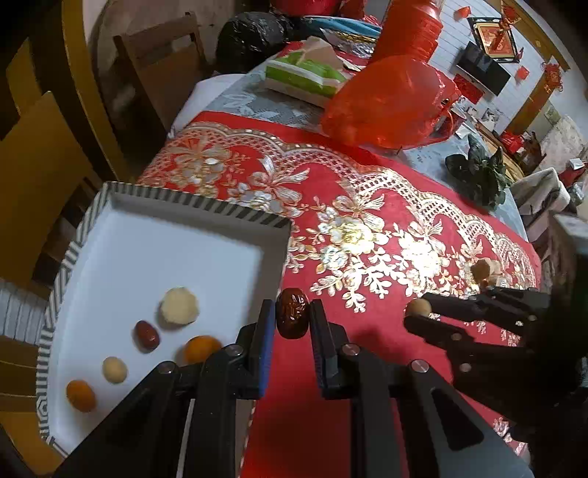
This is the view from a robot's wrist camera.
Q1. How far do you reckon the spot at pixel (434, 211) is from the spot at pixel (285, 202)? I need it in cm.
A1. 23.1 cm

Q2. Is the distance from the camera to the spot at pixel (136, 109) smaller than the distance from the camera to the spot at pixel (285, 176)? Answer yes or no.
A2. no

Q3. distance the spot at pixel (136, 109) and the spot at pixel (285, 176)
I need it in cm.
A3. 67.5 cm

